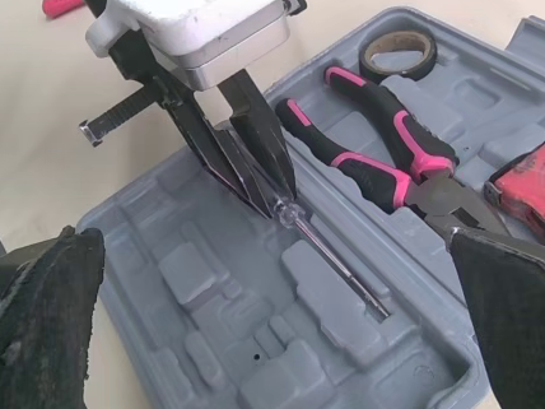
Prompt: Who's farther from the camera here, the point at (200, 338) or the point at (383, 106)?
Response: The point at (383, 106).

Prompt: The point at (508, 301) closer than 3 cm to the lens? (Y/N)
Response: N.

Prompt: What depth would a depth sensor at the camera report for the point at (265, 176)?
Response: About 26.2 cm.

